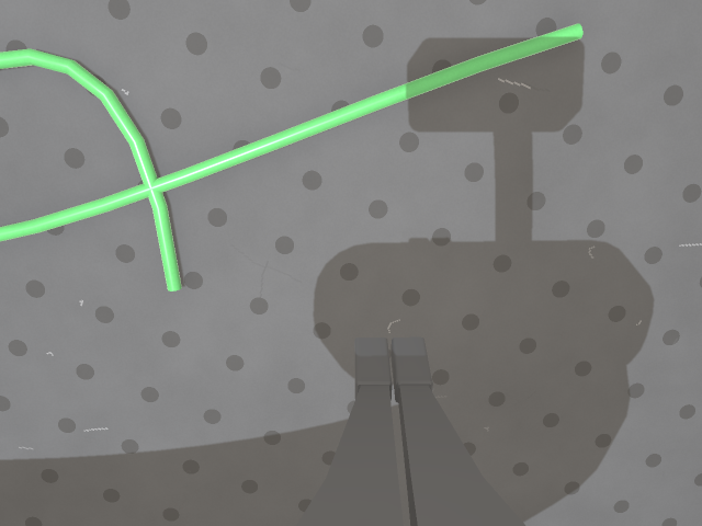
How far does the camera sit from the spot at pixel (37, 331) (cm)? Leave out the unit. 23.5
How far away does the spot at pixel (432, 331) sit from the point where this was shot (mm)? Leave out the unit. 243
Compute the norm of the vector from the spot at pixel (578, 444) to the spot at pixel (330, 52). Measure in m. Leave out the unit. 0.226
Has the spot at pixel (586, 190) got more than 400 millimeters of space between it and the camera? no
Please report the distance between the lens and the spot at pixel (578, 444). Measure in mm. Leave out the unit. 264
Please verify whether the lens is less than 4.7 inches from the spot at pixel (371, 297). no
